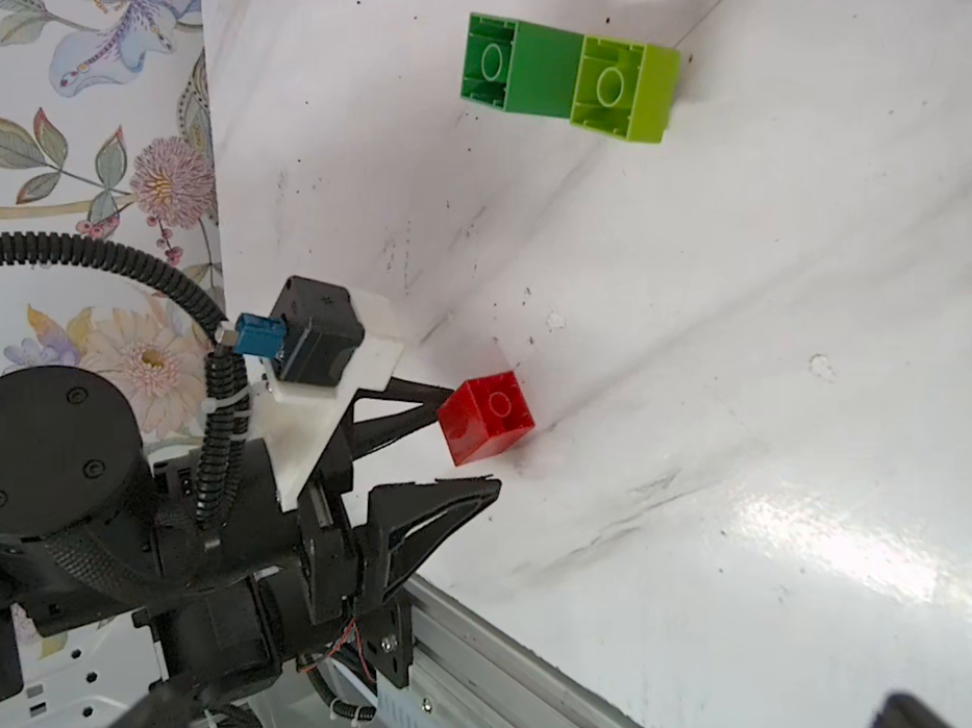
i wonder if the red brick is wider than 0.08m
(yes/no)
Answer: no
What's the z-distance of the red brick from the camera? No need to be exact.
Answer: The red brick is at a depth of 0.37m.
